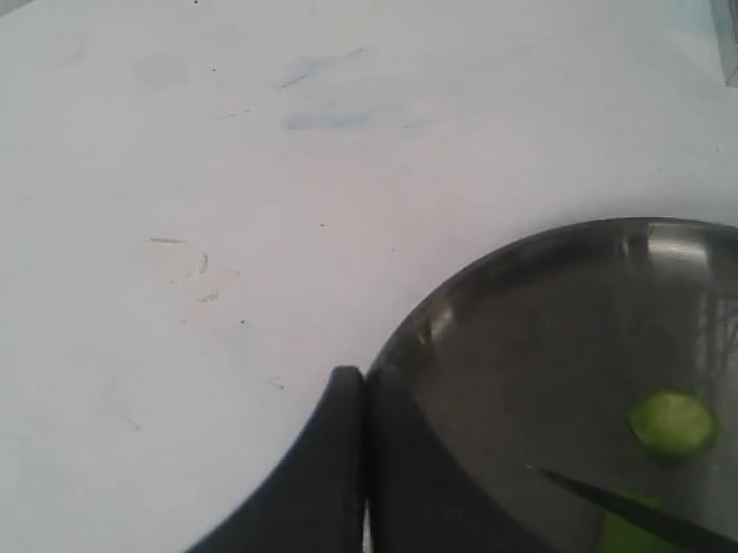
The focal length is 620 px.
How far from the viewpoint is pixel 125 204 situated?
0.31 metres

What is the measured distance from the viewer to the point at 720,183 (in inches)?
11.55

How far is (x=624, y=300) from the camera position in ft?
0.87

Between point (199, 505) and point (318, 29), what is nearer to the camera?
point (199, 505)

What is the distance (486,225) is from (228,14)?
0.21 metres

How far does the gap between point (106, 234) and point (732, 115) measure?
0.31 m

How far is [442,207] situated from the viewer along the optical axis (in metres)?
0.29

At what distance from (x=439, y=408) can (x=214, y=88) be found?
8.47 inches

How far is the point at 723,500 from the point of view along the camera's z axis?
0.23m

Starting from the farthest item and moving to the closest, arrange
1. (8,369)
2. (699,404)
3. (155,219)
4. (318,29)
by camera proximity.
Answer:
(318,29)
(155,219)
(8,369)
(699,404)

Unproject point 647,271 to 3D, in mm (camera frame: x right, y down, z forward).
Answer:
(117, -2, 269)

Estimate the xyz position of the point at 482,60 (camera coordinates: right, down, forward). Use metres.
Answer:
(0.062, -0.118, 0.339)

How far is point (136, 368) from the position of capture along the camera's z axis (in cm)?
26.7

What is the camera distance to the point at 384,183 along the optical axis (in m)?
0.30

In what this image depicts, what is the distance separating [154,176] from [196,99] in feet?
0.17

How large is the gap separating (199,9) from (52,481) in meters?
0.28

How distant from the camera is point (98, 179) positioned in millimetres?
322

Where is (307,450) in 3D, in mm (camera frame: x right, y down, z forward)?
(-8, 24, 87)

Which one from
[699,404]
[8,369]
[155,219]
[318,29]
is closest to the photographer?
[699,404]

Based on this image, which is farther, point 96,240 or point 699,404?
point 96,240

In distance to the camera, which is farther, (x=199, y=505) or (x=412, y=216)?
(x=412, y=216)

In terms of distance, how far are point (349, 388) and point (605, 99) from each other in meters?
0.27

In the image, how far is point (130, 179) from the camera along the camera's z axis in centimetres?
32.0
